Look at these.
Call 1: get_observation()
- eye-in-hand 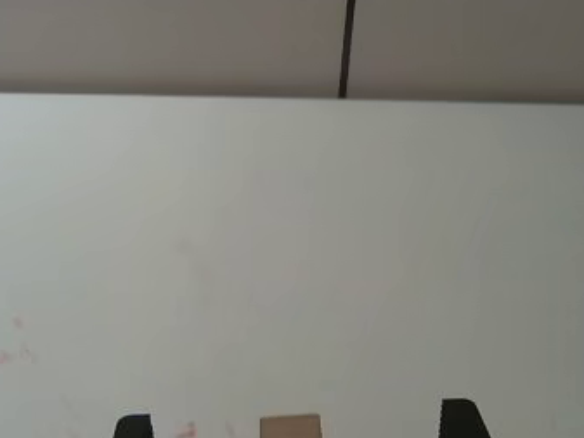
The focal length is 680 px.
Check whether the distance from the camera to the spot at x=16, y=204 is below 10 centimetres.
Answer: No
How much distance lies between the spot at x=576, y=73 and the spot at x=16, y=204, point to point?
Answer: Roughly 33.1 centimetres in a straight line.
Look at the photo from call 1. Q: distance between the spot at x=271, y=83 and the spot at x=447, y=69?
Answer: It's about 10.7 centimetres.
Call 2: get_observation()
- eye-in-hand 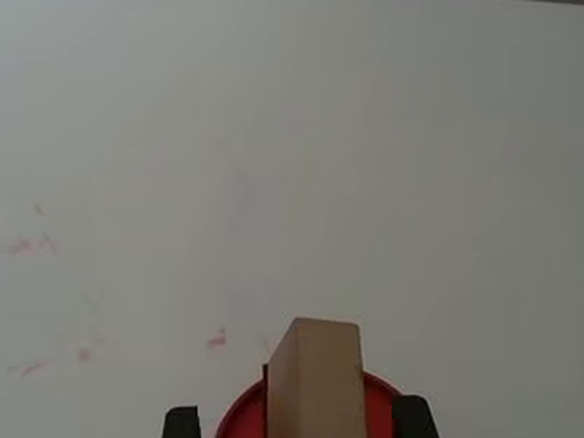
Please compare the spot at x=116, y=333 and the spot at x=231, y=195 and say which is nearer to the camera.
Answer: The spot at x=116, y=333.
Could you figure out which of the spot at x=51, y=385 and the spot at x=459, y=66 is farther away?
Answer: The spot at x=459, y=66 is the more distant one.
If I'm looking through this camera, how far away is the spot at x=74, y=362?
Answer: Roughly 23.0 centimetres.
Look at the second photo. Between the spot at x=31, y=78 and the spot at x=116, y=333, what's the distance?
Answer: roughly 12.9 centimetres
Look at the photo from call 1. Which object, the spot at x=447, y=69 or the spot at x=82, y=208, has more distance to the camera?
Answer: The spot at x=447, y=69 sits farther back.
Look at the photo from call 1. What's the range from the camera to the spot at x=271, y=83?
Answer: That's 41.9 centimetres.
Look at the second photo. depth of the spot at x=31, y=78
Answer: About 29.8 centimetres from the camera.
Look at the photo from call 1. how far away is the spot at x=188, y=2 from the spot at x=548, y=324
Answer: They're about 25.8 centimetres apart.
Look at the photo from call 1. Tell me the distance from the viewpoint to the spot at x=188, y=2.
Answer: I'd estimate 39.0 centimetres.
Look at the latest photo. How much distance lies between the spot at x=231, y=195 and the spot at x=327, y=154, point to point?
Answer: The distance is about 4.6 centimetres.
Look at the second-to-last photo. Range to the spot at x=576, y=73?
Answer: The spot at x=576, y=73 sits about 42.2 centimetres away.
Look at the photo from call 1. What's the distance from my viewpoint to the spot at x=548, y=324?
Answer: 30.2 centimetres, roughly.
